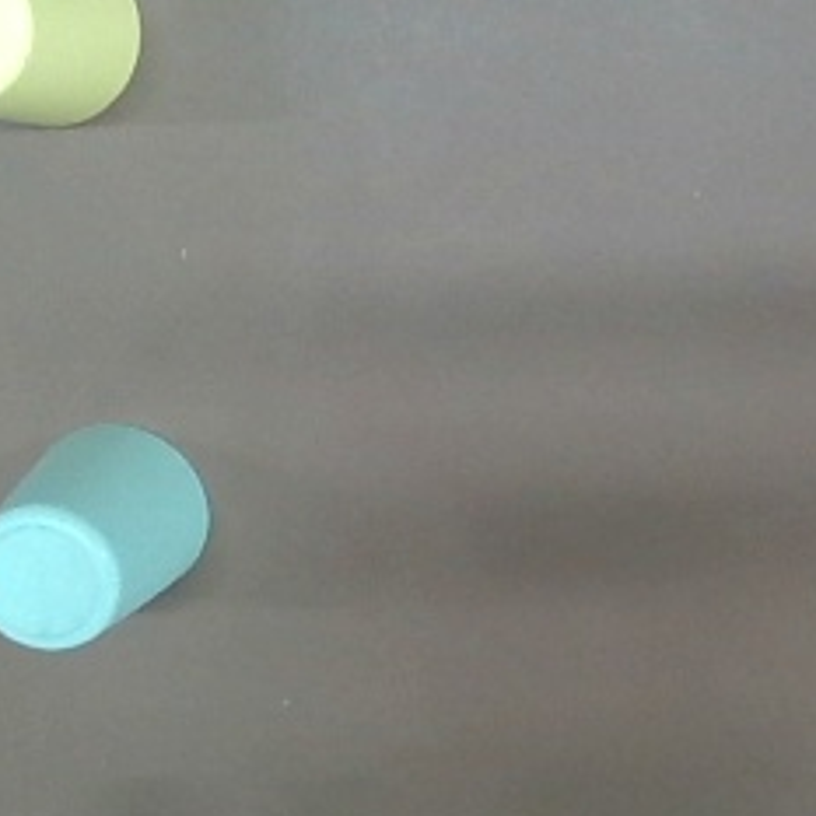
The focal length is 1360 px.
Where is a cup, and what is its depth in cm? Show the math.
Pixel: (106, 520)
Edge pixels: (24, 476), (148, 600)
Apparent span = √((148 − 24)² + (600 − 476)²) = 175 px
Physical span ≈ 6.6 cm
Depth = focal length × physical span ÷ apparent span = 1360 × 6.6 ÷ 175 = 51.3 cm
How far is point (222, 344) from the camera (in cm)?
55.4
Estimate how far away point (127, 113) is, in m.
0.533
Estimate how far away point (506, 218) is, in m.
0.539
